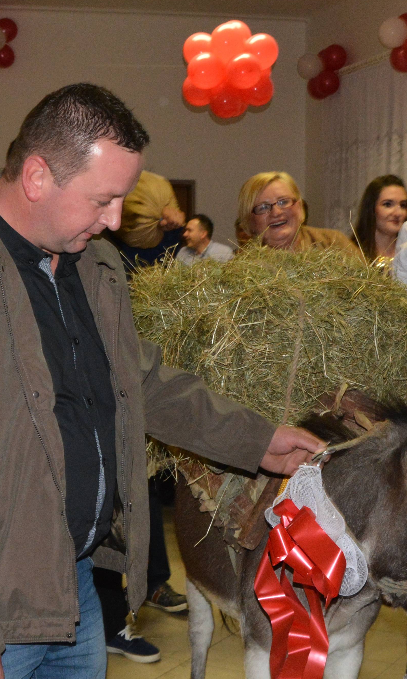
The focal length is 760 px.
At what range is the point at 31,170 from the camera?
148 centimetres

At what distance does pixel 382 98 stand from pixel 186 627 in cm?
659

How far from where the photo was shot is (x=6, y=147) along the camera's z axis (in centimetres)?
934

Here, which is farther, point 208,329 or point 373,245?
point 373,245

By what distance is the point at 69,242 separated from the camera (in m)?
1.57

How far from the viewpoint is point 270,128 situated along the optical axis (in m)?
10.2

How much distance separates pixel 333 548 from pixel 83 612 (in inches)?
24.1

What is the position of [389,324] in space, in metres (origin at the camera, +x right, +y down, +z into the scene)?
(0.52, -0.04, 2.14)

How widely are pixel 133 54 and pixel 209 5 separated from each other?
1.13 meters

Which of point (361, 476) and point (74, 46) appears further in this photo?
point (74, 46)

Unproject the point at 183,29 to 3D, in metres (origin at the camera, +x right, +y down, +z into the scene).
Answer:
(-0.26, -4.04, 9.80)

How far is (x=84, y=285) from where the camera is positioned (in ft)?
5.77

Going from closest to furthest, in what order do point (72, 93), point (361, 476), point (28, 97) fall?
1. point (72, 93)
2. point (361, 476)
3. point (28, 97)

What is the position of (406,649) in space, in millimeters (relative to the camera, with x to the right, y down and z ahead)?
(971, 1478, 3643)

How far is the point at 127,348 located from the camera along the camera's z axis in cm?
177

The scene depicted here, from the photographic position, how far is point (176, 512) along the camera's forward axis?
2.85m

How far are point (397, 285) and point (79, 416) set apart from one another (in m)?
1.14

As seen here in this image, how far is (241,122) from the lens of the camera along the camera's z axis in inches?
395

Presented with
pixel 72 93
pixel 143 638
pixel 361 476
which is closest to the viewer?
pixel 72 93

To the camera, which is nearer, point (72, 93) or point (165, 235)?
point (72, 93)

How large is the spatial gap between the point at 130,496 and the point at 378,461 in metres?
0.60

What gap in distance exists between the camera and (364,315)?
213cm

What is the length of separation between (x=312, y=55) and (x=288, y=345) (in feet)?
26.8
